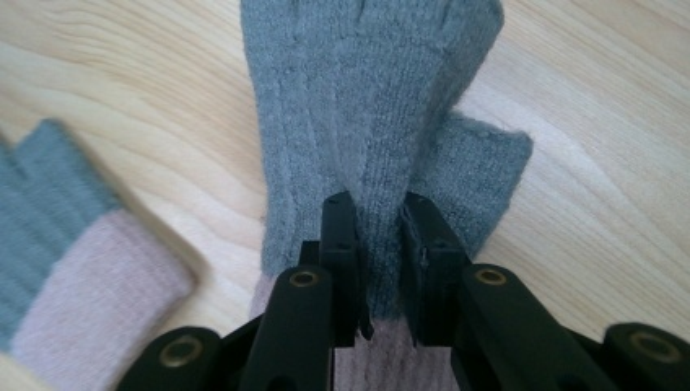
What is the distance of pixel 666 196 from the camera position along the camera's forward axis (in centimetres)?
14.8

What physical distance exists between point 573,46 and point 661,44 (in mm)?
34

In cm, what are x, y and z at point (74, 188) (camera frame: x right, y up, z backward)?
(-12.8, 0.3, -16.7)

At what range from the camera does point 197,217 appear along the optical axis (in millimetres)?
171

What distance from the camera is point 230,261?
0.168m

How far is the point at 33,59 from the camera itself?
18.5cm

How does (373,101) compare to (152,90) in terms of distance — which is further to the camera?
(152,90)

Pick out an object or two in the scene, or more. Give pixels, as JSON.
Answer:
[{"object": "pink cuff", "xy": [391, 362]}]

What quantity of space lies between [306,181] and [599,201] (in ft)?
0.422

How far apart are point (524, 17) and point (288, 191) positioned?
13.3 cm

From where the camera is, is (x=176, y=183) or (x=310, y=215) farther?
(x=176, y=183)

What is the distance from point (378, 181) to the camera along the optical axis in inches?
3.53

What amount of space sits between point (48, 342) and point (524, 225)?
8.71 inches

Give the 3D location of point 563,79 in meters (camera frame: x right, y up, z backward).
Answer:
(0.097, 0.051, -0.154)

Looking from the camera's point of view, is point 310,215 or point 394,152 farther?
point 310,215

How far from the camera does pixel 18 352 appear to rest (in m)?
0.163

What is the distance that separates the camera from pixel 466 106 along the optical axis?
159mm

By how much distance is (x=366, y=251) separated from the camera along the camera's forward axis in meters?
0.093
